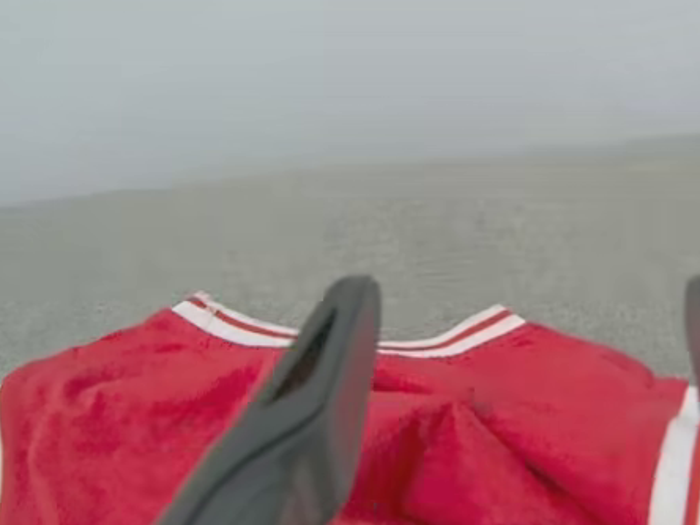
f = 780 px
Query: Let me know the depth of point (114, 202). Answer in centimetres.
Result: about 52.6 centimetres
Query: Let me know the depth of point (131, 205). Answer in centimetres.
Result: about 51.6 centimetres
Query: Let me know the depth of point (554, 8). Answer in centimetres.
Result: about 57.8 centimetres
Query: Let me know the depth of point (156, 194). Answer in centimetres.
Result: about 52.4 centimetres
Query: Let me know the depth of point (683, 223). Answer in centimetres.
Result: about 35.6 centimetres
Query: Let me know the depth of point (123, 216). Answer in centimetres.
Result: about 50.5 centimetres
